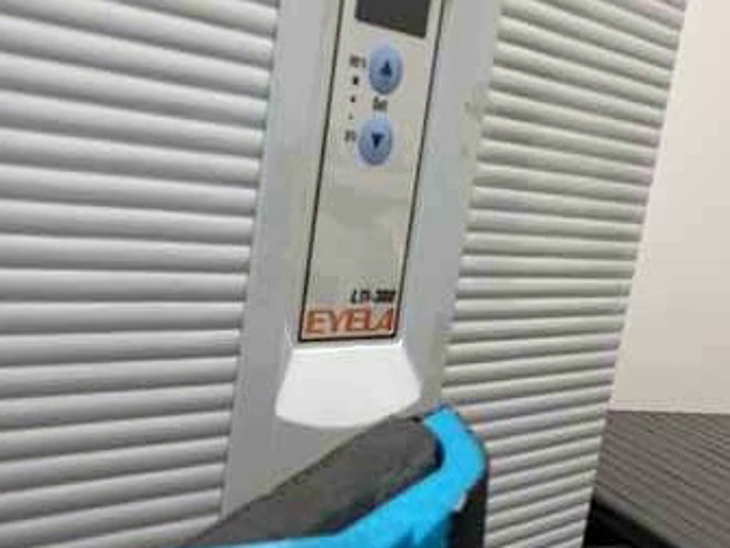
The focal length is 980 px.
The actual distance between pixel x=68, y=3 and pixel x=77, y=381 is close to 81 mm.
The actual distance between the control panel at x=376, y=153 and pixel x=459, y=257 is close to 46 mm.
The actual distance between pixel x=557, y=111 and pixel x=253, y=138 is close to 119 mm.
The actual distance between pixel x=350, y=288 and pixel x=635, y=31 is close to 142 mm.
